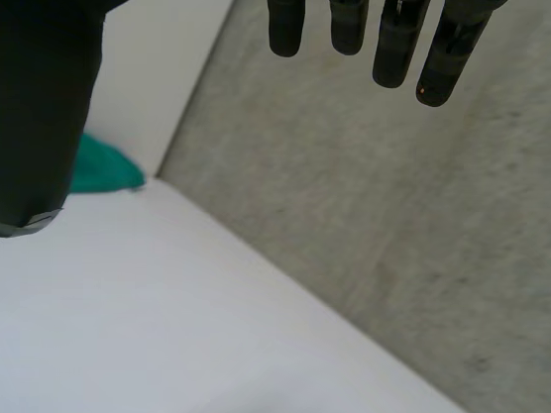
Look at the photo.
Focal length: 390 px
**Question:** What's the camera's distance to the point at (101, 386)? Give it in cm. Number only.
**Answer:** 31.6

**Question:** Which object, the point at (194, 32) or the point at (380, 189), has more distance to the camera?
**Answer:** point at (194, 32)

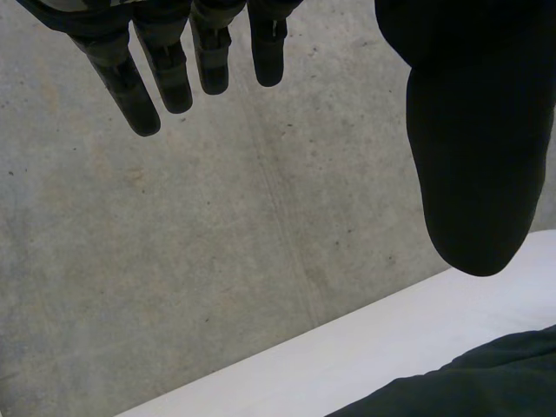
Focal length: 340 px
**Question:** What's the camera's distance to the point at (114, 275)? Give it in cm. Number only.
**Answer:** 62.6

